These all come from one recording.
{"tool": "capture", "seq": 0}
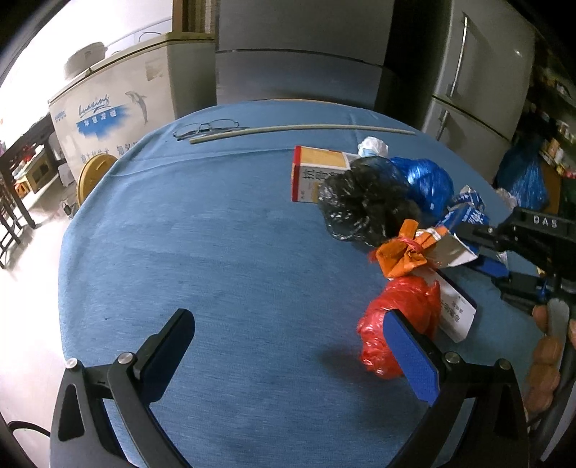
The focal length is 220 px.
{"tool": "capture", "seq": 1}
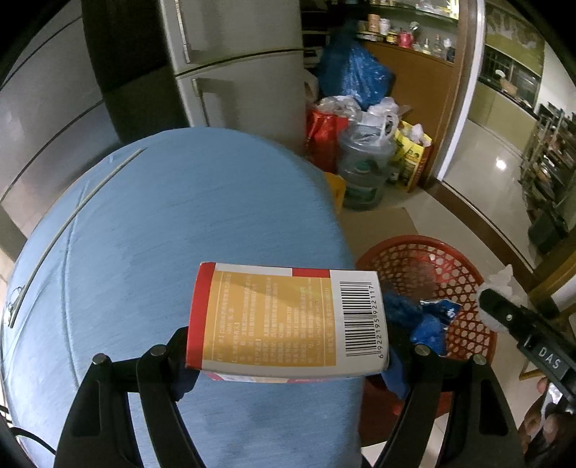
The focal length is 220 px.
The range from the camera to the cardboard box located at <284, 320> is eight centimetres.
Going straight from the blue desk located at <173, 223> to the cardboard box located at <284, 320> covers twenty-three centimetres.
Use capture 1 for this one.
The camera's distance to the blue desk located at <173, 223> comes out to twenty-five centimetres.
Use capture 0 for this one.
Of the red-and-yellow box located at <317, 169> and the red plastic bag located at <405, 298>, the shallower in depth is the red plastic bag.
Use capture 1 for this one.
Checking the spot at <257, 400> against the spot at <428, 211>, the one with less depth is the spot at <257, 400>.
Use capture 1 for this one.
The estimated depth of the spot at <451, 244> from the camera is ninety centimetres.
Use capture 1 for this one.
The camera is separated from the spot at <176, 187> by thirty centimetres.
